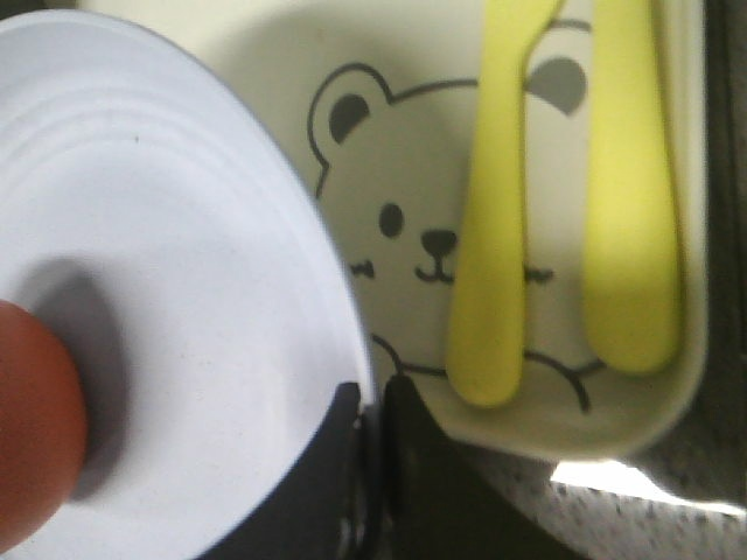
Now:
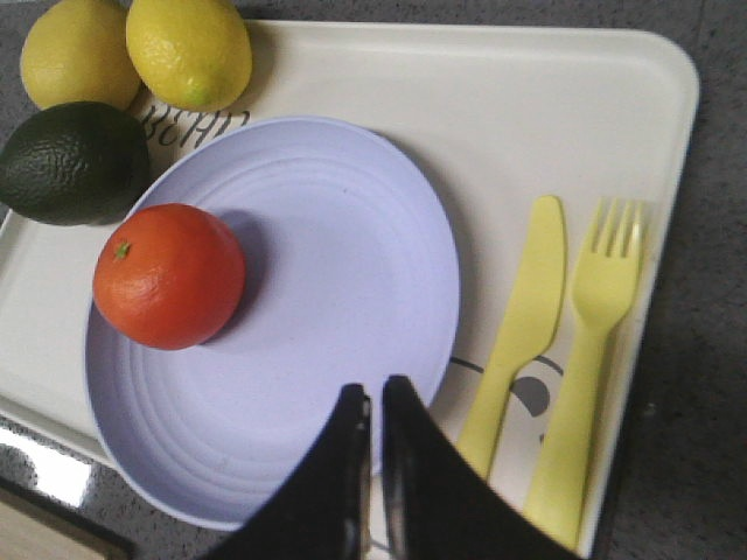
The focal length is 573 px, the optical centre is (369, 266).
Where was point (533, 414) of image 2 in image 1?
[568, 112]
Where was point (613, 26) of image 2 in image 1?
out of view
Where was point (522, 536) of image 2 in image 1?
on the gripper
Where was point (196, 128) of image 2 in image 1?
out of view
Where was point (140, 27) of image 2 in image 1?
out of view
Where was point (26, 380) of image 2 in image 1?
hidden
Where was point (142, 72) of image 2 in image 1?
out of view
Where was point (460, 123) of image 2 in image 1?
out of view
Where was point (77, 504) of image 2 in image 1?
hidden
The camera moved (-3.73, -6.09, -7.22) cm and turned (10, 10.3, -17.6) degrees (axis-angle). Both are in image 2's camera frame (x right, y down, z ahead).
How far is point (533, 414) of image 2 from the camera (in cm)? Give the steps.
Match in image 1: (568, 112)
Lens distortion: small
Without the rotation = (568, 112) rotated by (-10, -10.3, 17.6) degrees = (476, 266)
Disparity in y = 266 - 414 = -148 px
Pixels from centre = 266 - 266 = 0 px
Depth = (focal length * move down - pixels from centre * move ahead) / disparity = (573 * (-6.09) - 0 * (-7.22)) / (-148) = (-3489.57 - 0) / (-148) = -3489.57 / (-148) = 23.6 cm
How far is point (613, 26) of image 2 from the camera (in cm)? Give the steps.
Match in image 1: out of view, so can't triangulate
Depth by eye: about 28.2 cm
